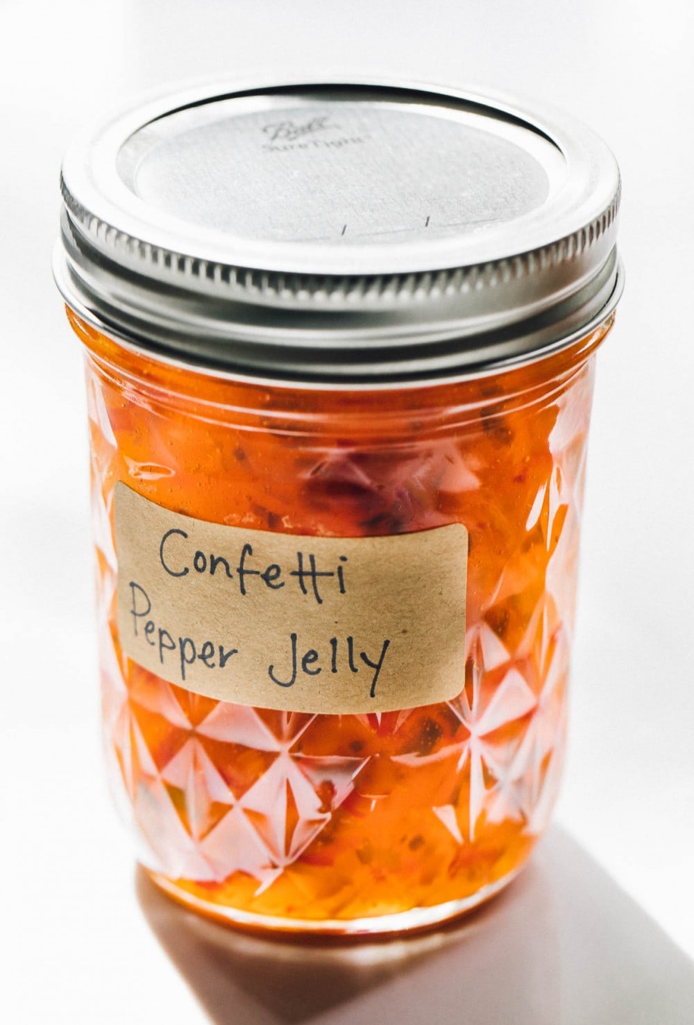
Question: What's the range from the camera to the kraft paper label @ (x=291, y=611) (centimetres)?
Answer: I'd estimate 28.8 cm.

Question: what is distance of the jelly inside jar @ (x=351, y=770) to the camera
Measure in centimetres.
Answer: Roughly 30.1 cm.

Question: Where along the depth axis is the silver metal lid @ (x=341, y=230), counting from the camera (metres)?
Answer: The camera is 0.283 m from the silver metal lid @ (x=341, y=230).

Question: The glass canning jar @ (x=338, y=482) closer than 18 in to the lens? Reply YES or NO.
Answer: YES

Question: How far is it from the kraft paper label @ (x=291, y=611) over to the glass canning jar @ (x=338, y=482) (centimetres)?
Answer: It's about 2.0 cm.

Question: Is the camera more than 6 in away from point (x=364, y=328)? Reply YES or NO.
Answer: YES

